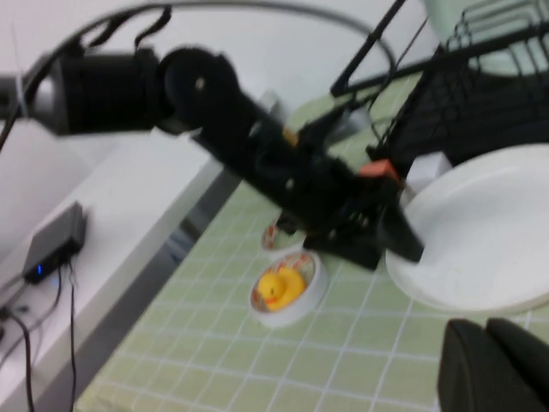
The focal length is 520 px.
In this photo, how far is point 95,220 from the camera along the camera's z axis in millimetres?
1043

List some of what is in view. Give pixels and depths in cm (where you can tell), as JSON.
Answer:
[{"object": "plate", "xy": [480, 241], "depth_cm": 42.5}, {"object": "small orange block", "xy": [377, 168]}]

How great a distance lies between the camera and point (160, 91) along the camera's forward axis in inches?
13.51

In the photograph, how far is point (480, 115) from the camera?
525 millimetres

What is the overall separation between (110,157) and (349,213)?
1.070 metres

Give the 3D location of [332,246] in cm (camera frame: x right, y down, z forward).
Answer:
(5.2, 2.5, 44.8)

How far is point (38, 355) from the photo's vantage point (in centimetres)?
73.5

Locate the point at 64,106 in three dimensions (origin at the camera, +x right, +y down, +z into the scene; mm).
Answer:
(-126, -68, 318)

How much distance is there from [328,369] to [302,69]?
2.110ft

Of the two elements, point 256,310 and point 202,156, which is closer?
point 256,310

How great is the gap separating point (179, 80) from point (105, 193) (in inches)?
33.73

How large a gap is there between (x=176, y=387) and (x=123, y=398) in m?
0.079

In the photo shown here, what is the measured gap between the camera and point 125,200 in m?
1.020

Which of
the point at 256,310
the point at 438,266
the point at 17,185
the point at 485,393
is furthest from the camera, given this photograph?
the point at 17,185

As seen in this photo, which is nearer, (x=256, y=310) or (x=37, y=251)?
(x=256, y=310)

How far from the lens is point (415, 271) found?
1.451 ft

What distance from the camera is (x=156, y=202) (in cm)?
90.0

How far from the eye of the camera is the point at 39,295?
912 millimetres
